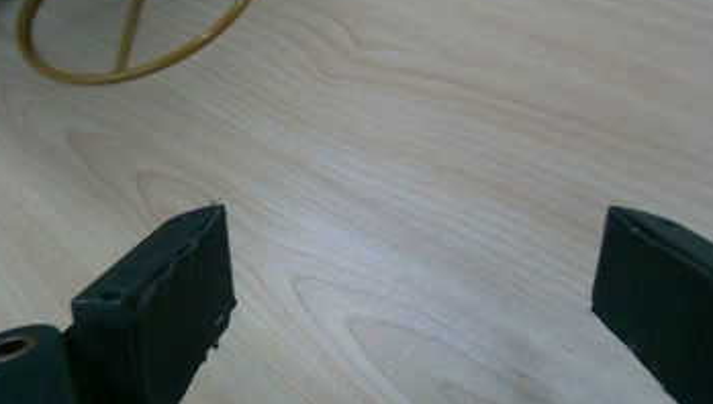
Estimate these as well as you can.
The spot at pixel x=640, y=52 has a depth from the camera of 20.1 cm.
The spot at pixel x=499, y=243 has a depth from the camera of 16.8 cm.
The spot at pixel x=170, y=86 has a depth from the camera of 24.0 cm.
The spot at pixel x=479, y=27 has a depth from the camera of 22.5 cm.
The spot at pixel x=82, y=235 has a depth from the camera of 20.2 cm.
The spot at pixel x=383, y=241 has a depth from the camera of 17.6 cm.
